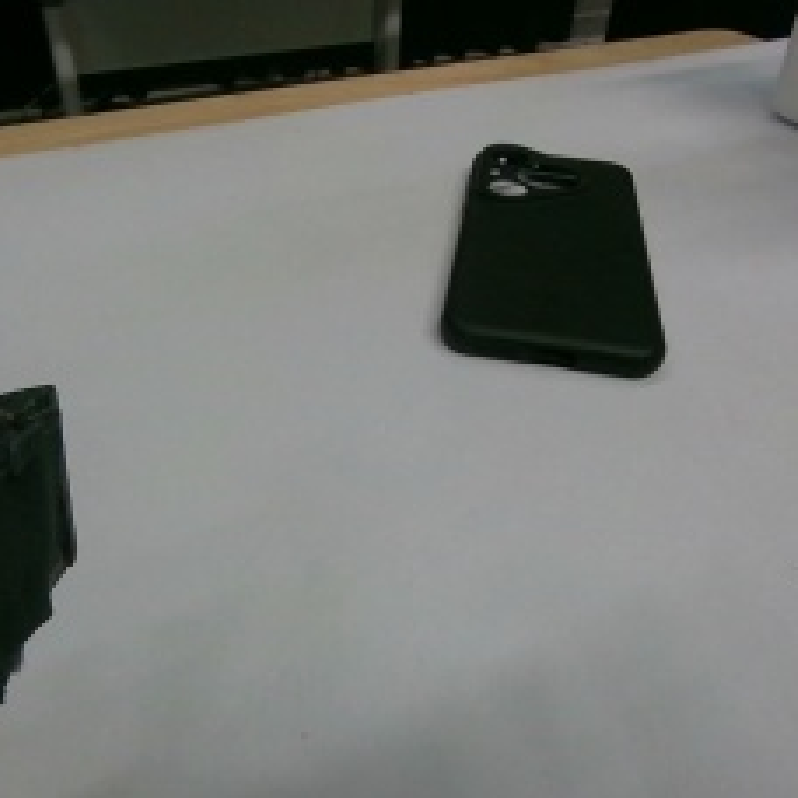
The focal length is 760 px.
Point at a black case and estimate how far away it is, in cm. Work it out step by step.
Location: (547, 260)
Edge pixels: (456, 243), (650, 273)
Size in the image = √((650 - 456)² + (273 - 243)²) = 196 px
True size ≈ 7.6 cm
Depth = focal length × true size / size in the image = 760 × 7.6 / 196 = 29.5 cm
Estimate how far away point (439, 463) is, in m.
0.224
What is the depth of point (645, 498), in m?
0.217
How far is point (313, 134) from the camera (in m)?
0.411
